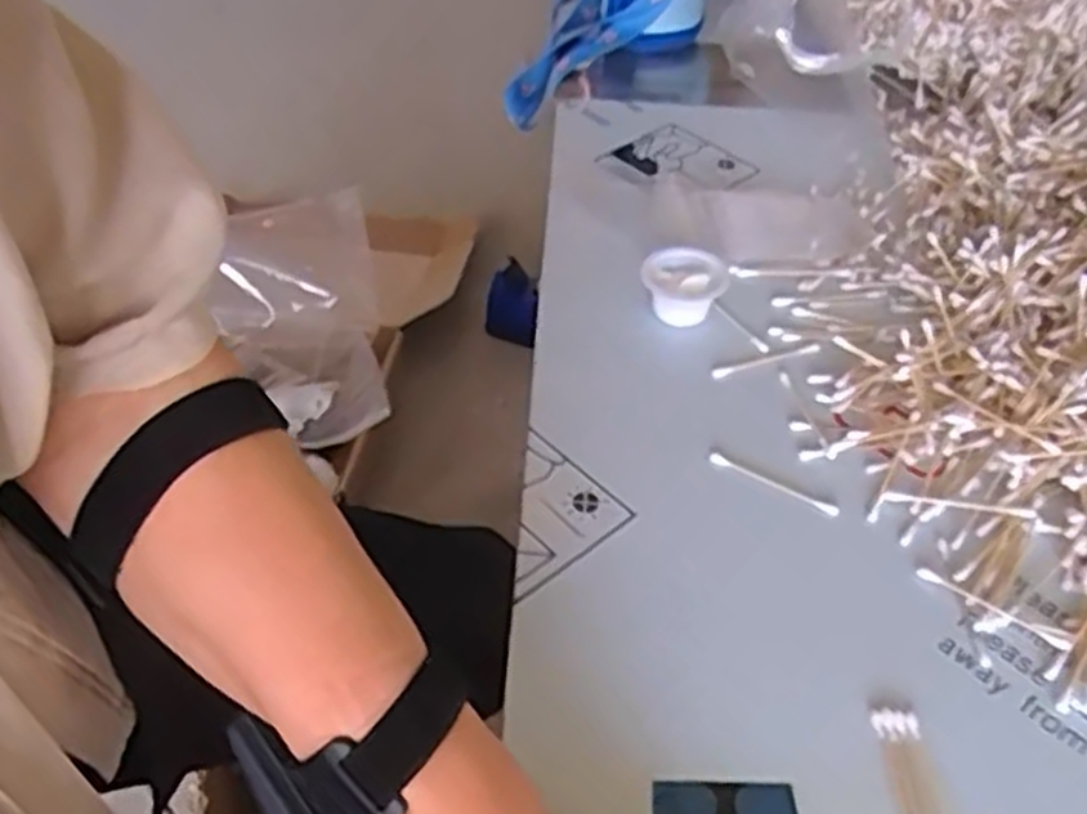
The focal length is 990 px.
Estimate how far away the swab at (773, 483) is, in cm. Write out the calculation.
Edge pixels: (708, 455), (839, 515)
True span: about 7.7 cm
Span in the image = sqrt((839 - 708)^2 + (515 - 455)^2) = 144 px
Distance = focal length * true span / span in the image = 990 * 7.7 / 144 = 52.9 cm
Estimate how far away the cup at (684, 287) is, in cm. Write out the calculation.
Edge pixels: (640, 279), (729, 279)
True span: about 5.7 cm
Span in the image = 729 - 640 = 89 px
Distance = focal length * true span / span in the image = 990 * 5.7 / 89 = 63.4 cm
